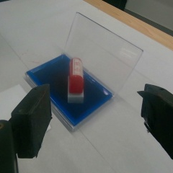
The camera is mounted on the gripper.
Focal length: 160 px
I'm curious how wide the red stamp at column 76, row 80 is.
about 22 millimetres
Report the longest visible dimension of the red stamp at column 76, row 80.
about 66 millimetres
